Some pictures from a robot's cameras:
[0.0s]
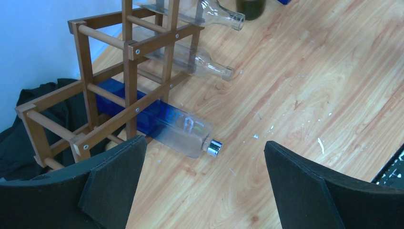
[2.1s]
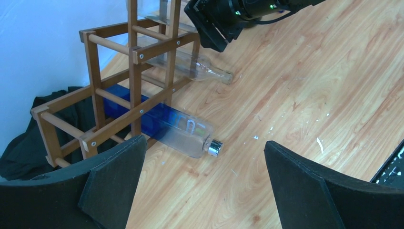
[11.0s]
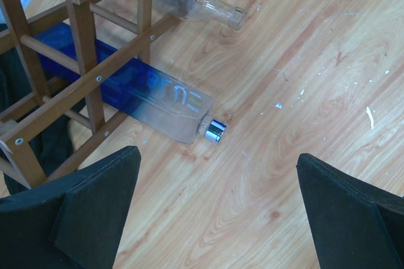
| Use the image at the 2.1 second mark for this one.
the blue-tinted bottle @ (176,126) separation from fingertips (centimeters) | 28.2 |
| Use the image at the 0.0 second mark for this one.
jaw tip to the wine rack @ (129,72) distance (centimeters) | 21.3 |
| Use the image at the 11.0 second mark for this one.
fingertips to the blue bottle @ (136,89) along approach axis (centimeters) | 18.2 |
